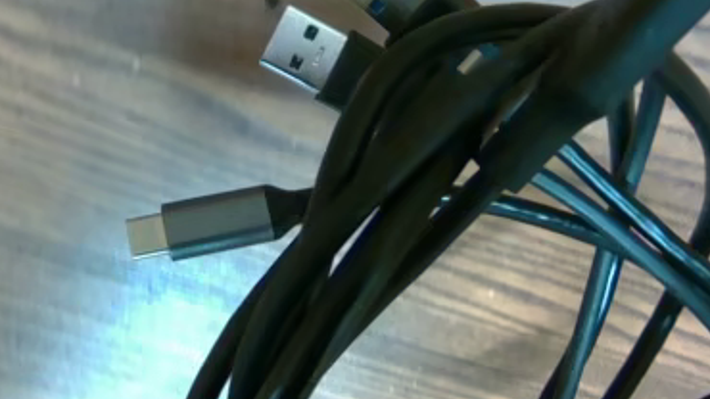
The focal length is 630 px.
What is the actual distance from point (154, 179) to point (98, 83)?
3.6 centimetres

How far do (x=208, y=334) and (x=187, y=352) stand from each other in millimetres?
12

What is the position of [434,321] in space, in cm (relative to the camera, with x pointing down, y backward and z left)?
(4.5, -23.6, -2.9)

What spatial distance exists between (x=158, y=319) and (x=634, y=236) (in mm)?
164

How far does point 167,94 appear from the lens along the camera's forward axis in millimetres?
191

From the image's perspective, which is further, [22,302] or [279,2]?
[22,302]

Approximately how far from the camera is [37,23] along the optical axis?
178 millimetres

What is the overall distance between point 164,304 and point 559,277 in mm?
143

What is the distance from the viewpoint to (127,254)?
211mm

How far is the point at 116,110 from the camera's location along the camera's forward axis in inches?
7.52

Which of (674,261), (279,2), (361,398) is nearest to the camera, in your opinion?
(674,261)

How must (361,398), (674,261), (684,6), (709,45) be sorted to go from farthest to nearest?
(361,398) → (709,45) → (674,261) → (684,6)

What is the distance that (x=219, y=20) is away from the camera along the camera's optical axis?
0.185m

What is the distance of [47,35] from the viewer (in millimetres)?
180

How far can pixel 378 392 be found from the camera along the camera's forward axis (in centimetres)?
24.7

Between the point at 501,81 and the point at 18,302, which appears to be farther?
the point at 18,302

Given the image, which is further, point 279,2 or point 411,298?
point 411,298

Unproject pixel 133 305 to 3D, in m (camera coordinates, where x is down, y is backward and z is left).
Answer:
(0.039, -0.220, 0.082)

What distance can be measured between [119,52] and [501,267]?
0.486 feet

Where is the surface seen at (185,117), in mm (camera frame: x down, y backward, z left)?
(-26, -195, 54)

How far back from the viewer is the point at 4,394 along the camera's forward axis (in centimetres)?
23.0

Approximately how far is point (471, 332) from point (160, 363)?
119mm

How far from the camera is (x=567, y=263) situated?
0.231 metres
